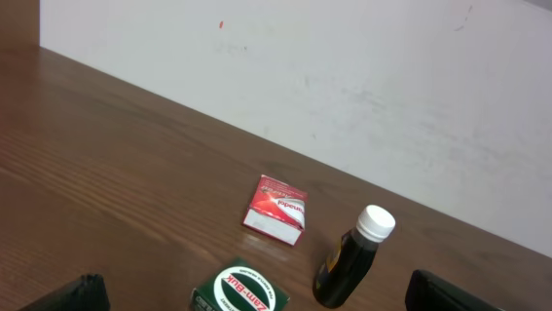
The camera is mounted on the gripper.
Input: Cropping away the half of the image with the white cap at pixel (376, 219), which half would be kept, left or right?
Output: Left
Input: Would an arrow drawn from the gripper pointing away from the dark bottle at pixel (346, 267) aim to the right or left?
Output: Left
